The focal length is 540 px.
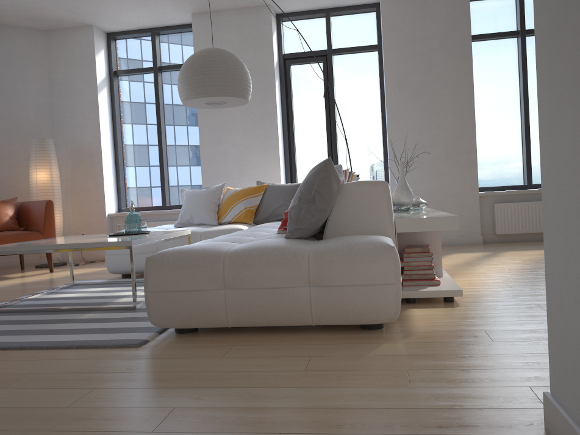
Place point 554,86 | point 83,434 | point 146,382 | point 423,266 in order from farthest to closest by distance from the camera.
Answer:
point 423,266, point 146,382, point 83,434, point 554,86

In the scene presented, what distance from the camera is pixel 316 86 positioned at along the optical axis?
693 cm

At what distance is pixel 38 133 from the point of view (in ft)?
22.7

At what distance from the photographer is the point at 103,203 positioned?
6.95m

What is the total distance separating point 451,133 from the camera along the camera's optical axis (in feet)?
20.5

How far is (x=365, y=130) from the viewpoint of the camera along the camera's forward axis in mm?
6854

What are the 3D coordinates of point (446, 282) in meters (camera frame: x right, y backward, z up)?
(0.97, -3.34, -0.40)

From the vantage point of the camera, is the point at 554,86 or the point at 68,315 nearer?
the point at 554,86

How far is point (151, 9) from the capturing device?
21.1 ft

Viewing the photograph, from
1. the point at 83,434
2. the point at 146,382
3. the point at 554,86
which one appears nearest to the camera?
the point at 554,86

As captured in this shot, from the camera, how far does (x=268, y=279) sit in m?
2.56

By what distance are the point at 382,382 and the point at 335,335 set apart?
68cm

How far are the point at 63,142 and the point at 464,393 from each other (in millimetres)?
6514

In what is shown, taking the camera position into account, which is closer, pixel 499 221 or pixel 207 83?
pixel 207 83

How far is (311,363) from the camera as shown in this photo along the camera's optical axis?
83.4 inches

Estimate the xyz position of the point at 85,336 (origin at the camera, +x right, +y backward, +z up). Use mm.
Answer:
(-1038, -2747, -602)

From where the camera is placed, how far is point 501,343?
2.23m

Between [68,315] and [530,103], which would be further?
[530,103]

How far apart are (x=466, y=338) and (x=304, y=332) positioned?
748 mm

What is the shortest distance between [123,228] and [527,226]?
4.51 m

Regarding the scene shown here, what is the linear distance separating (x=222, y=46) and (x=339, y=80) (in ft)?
4.98

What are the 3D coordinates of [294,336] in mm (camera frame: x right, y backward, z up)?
(20, -2548, -560)

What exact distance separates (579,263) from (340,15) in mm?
6267
